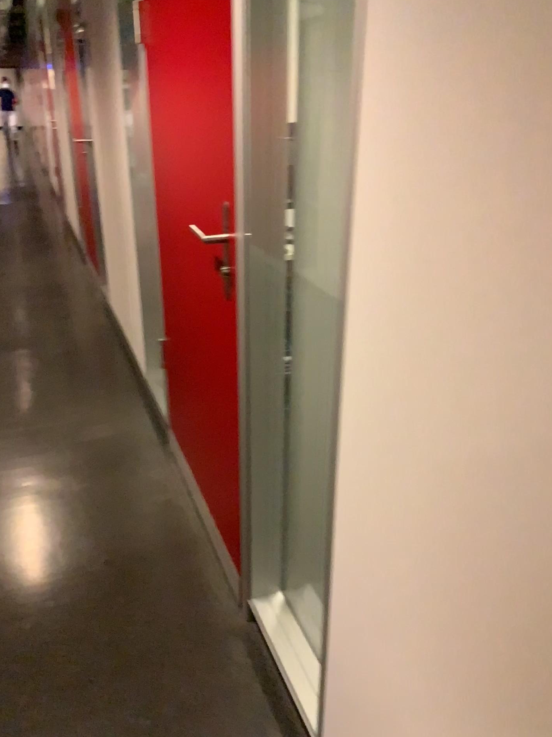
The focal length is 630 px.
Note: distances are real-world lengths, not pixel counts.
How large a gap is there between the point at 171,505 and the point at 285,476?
2.75 feet

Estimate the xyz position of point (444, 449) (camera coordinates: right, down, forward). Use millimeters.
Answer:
(198, 96, 740)

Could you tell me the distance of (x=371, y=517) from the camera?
96 cm

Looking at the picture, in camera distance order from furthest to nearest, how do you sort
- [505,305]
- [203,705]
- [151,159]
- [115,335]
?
1. [115,335]
2. [151,159]
3. [203,705]
4. [505,305]

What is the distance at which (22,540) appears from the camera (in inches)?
81.3

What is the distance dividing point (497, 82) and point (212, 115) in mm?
975

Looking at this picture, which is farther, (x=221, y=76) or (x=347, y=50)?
(x=221, y=76)

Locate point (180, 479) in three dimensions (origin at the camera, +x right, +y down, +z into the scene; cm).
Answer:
(-37, 42, 240)

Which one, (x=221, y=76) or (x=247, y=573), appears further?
(x=247, y=573)

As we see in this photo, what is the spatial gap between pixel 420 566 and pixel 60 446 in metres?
2.10

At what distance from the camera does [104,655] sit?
1650 millimetres

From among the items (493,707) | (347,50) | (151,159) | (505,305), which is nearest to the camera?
(505,305)

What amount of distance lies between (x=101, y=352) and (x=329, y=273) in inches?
101

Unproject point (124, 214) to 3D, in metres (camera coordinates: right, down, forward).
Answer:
(-0.73, -0.74, 3.02)

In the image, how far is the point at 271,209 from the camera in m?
1.31

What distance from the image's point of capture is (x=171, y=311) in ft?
7.33

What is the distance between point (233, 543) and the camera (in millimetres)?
1814

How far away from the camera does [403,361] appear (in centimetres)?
80

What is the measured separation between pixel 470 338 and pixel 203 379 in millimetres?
1257

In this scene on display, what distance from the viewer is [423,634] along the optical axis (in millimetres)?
846

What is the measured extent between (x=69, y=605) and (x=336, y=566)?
3.46 feet

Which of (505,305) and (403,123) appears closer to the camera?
(505,305)

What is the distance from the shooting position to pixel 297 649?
5.13 feet
